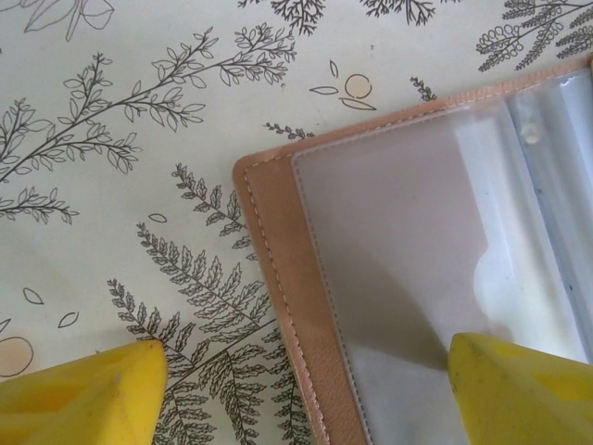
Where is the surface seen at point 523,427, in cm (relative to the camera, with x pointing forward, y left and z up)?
(6.4, -4.0, -3.7)

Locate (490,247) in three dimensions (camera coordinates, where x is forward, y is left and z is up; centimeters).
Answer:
(10.0, -5.3, -0.7)

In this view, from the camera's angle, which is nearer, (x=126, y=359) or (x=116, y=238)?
(x=126, y=359)

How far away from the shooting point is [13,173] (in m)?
0.104

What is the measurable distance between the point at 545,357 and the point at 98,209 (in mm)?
117

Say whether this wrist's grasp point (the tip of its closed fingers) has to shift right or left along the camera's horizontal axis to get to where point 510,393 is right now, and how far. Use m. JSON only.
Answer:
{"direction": "right", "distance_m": 0.038}

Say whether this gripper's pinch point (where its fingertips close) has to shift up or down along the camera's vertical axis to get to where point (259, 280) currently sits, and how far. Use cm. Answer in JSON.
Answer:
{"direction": "up", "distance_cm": 1.8}

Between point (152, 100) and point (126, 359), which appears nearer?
point (126, 359)

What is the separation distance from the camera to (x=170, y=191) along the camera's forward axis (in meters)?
0.103

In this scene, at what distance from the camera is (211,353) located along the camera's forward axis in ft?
0.335

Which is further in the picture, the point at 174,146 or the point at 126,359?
the point at 174,146

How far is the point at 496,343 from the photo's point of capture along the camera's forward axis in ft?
0.271

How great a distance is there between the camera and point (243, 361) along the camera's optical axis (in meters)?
0.102

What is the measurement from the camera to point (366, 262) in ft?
0.333

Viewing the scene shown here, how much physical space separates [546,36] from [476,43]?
0.065ft

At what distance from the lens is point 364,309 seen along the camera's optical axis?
0.332 feet

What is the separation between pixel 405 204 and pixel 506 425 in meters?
0.056

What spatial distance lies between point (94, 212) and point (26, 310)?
34 mm

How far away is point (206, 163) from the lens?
4.05 inches

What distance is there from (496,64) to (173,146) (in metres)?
0.095

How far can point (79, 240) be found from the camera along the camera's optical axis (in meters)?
0.103

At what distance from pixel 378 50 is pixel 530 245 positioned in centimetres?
7.0

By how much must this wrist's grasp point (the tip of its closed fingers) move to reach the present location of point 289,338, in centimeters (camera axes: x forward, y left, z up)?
(0.7, 0.5, 0.2)

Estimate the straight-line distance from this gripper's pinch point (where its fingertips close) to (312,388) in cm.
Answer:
1.4

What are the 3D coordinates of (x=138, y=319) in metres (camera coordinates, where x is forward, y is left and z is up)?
(0.102, 0.046, -0.027)
